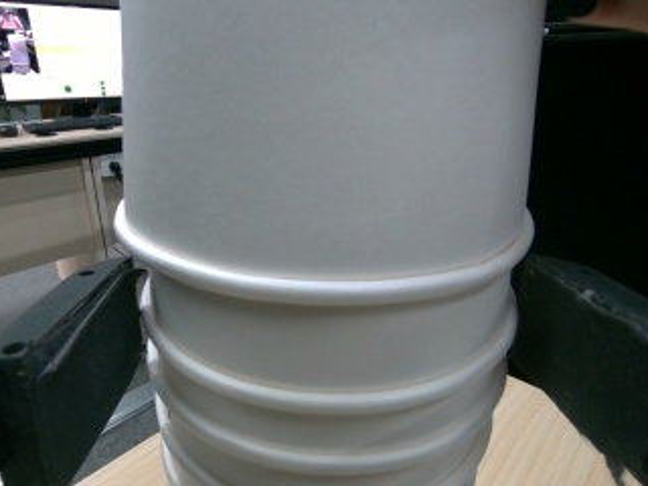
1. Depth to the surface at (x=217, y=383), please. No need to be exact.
7 centimeters.
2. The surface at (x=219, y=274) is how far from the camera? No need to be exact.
6 centimeters.
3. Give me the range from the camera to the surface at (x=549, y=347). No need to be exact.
9 centimeters.
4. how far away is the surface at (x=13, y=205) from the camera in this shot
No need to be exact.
132 centimeters.
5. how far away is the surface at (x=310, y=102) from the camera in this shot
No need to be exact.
5 centimeters.
